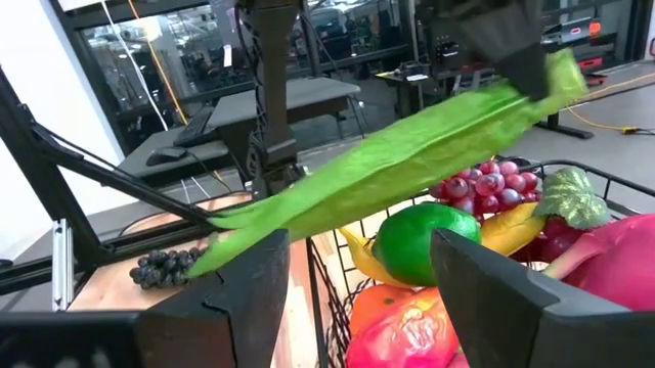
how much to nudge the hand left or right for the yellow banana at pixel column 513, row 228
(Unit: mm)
It's 140 mm to the right.
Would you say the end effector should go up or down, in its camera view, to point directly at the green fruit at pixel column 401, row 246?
Shift down.
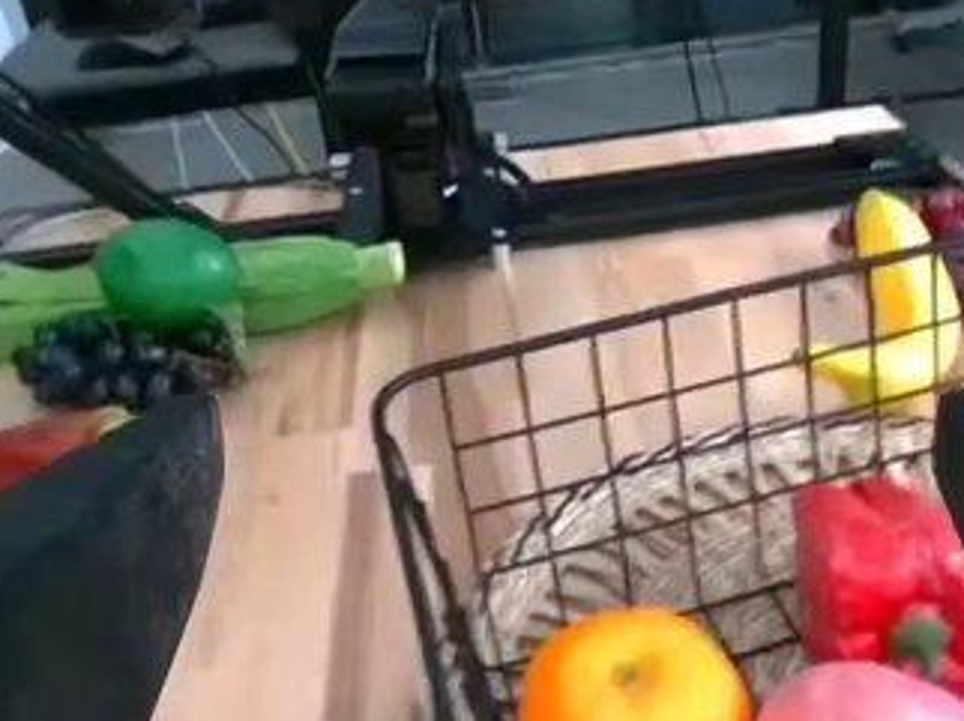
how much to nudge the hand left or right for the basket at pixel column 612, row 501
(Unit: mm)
It's 41 mm to the right.
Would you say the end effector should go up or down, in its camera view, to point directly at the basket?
Shift down.
